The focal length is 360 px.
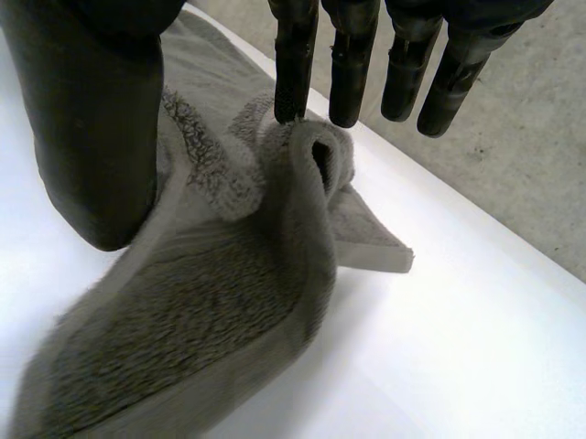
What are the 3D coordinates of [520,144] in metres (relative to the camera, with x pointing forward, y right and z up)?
(0.578, 0.373, 0.117)

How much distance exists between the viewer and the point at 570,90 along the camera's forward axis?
53.3cm

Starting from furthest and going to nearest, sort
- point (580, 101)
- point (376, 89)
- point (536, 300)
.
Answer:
point (376, 89) → point (580, 101) → point (536, 300)

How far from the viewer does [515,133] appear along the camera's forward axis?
0.58m

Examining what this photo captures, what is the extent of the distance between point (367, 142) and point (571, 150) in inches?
12.08

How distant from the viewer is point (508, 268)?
0.46 metres

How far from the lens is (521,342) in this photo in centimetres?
33.7

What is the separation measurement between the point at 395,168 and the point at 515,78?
9.43 inches

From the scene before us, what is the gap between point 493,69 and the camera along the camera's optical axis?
0.58 m

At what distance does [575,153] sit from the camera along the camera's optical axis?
542 mm

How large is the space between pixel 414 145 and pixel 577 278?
0.34 m

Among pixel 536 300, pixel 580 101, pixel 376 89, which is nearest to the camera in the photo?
pixel 536 300

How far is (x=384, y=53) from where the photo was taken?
0.67m

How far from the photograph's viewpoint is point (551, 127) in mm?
553

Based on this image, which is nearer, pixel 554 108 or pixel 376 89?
pixel 554 108

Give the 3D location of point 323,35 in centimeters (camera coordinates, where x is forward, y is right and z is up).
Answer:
(72.9, 6.9, 36.9)

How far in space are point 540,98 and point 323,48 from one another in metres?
0.40

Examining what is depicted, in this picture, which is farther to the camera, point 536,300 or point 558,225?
point 558,225

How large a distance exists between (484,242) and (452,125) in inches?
9.35

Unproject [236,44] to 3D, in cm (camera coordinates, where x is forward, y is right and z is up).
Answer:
(77.9, -11.5, 37.4)

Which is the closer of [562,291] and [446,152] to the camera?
[562,291]

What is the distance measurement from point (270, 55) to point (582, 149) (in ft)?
2.01

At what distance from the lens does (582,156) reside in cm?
53.8
